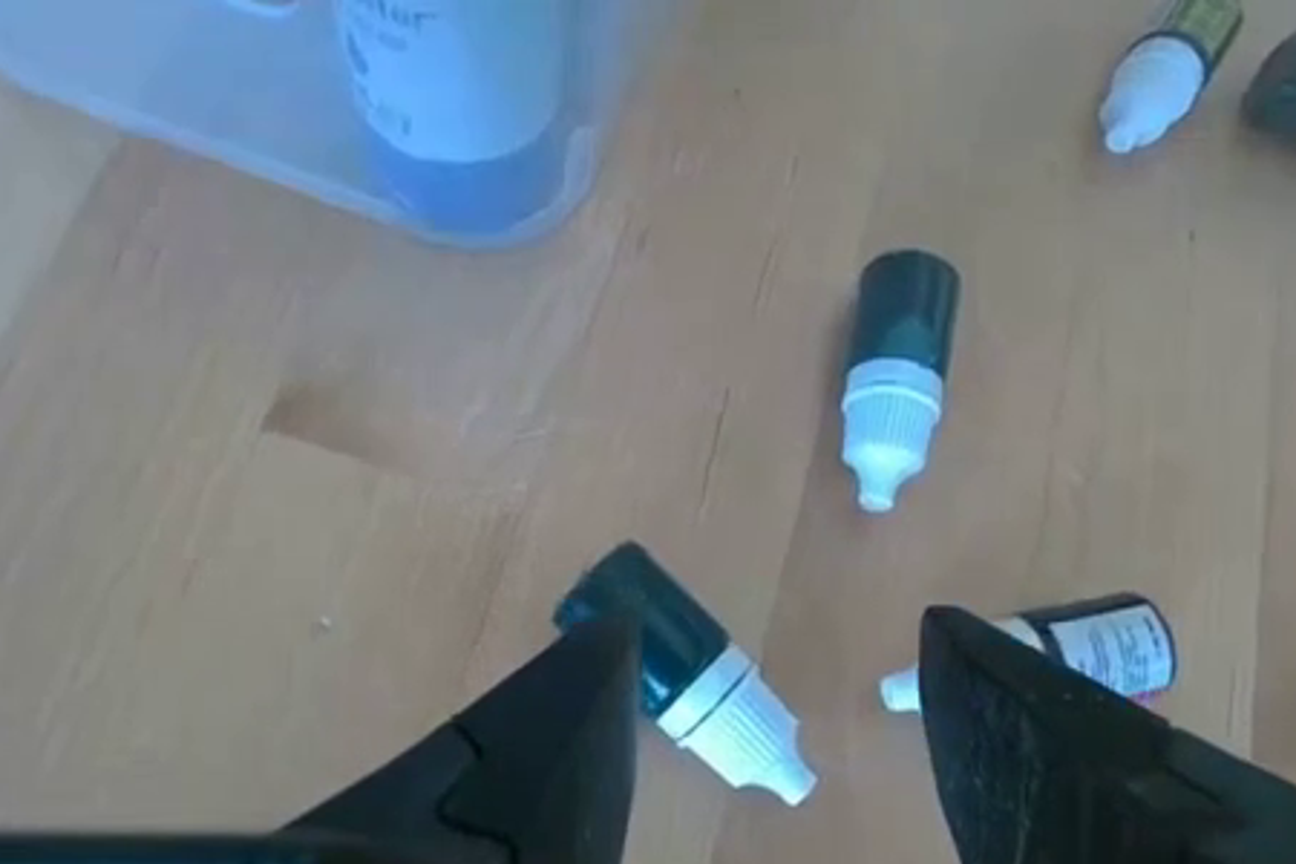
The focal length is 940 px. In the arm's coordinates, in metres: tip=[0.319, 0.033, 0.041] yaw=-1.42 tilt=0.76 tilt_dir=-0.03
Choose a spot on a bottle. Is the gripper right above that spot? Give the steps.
Bottle: pixel (718, 709)
Where the gripper would land: (716, 729)
Offset right in the image ~ 0.000 m
Offset up in the image ~ 0.002 m
Image right, in the arm's axes = (cos(yaw), sin(yaw)) = (cos(-1.42), sin(-1.42)) = (0.150, -0.989)
Image up, in the arm's axes = (-sin(yaw), cos(yaw)) = (0.989, 0.150)
Move = offset right * image right + offset up * image up = 0.000 * (0.150, -0.989) + 0.002 * (0.989, 0.150) = (0.002, 0.000) m
Goal = tip + move = (0.319, 0.033) + (0.002, 0.000) = (0.321, 0.033) m
Distance to move = sqrt(0.002**2 + 0.000**2) = 0.002 m
Lined up (within 0.02 m)? 0.002 < 0.02, so yes
